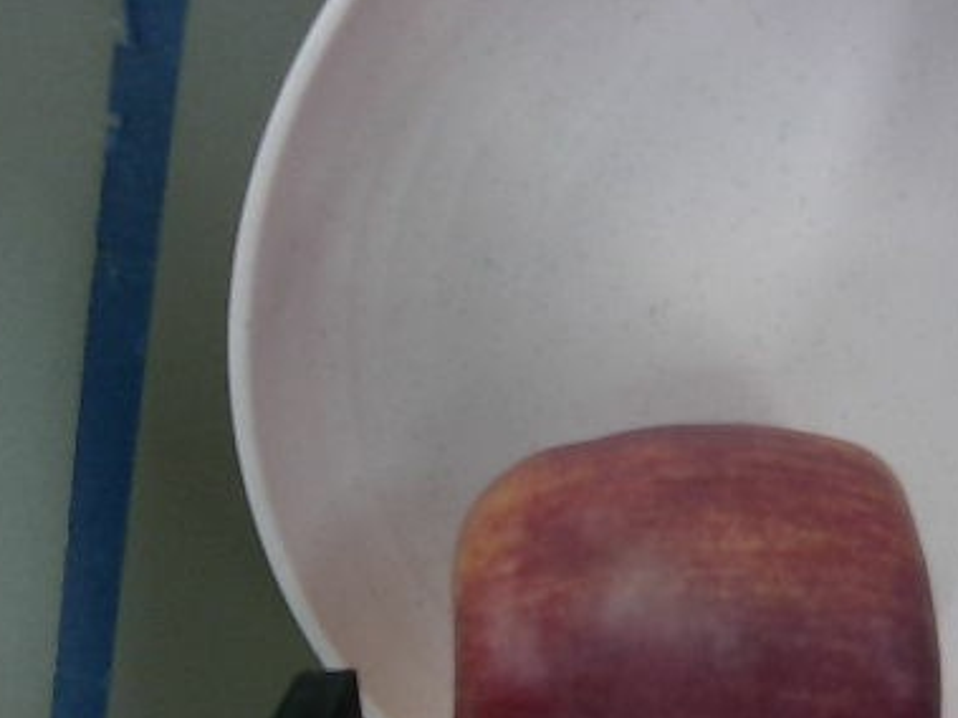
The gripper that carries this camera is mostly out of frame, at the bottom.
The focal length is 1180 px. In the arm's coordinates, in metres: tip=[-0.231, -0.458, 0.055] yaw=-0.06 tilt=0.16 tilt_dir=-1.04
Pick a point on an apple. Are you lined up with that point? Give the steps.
Apple: at (696, 716)
Going straight down, the gripper lands at: (714, 702)
Gap right in the image ≈ -0.005 m
Gap up in the image ≈ 0.011 m
Image right, in the arm's axes = (cos(yaw), sin(yaw)) = (cos(-0.06), sin(-0.06)) = (0.998, -0.060)
Image up, in the arm's axes = (-sin(yaw), cos(yaw)) = (0.060, 0.998)
Move = gap right * image right + gap up * image up = -0.005 * (0.998, -0.060) + 0.011 * (0.060, 0.998) = (-0.004, 0.011) m
Target = tip + move = (-0.231, -0.458) + (-0.004, 0.011) = (-0.235, -0.447) m
Length of the move = sqrt((-0.004)^2 + 0.011^2) = 0.012 m
Lined up (within 0.02 m)? 0.012 < 0.02, so yes
